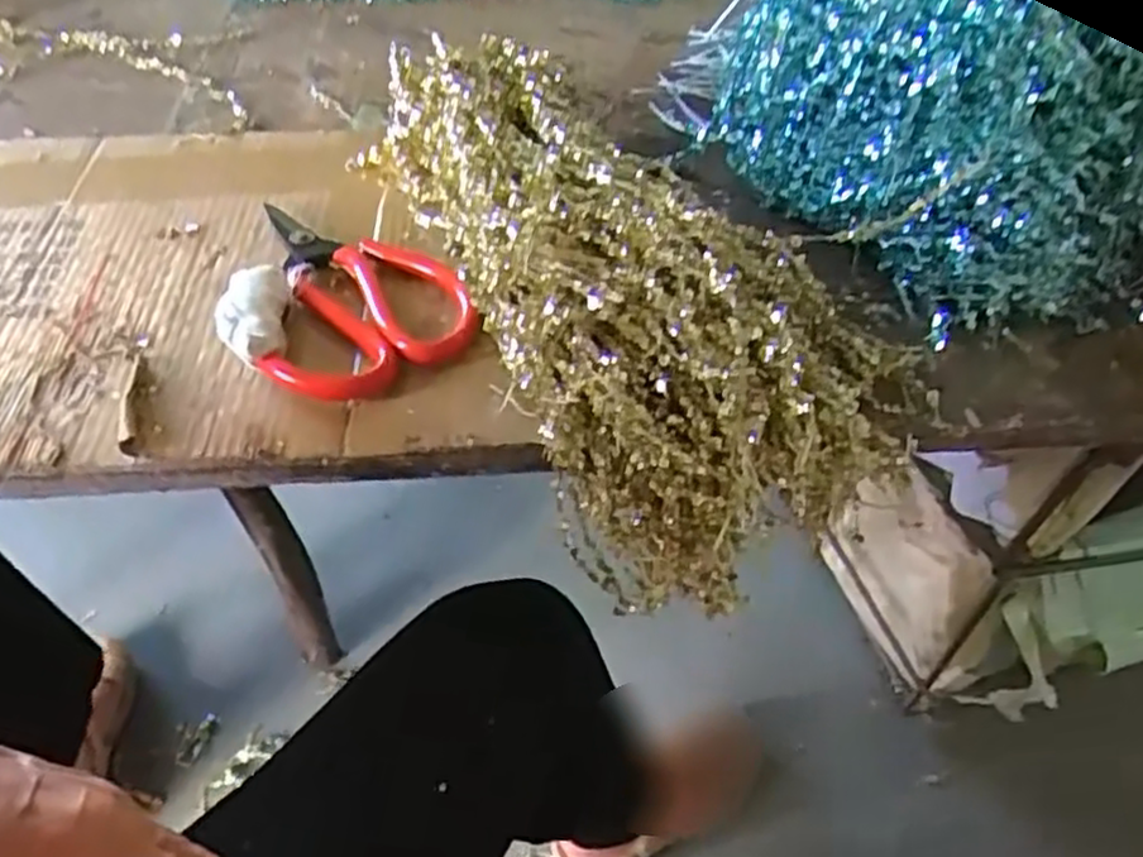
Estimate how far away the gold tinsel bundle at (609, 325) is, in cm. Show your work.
Edges: (392, 50), (891, 473)
Real span across the view ≈ 34.3 cm
Apparent span = √((891 - 392)² + (473 - 50)²) = 654 px
Focal length ≈ 900 px
Depth = focal length · real span / apparent span = 900 · 34.3 / 654 = 47.2 cm
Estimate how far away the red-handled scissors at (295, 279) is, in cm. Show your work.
Edges: (229, 278), (462, 353)
Real span across the view ≈ 12.7 cm
Apparent span = √((462 - 229)² + (353 - 278)²) = 245 px
Depth = focal length · real span / apparent span = 900 · 12.7 / 245 = 46.7 cm
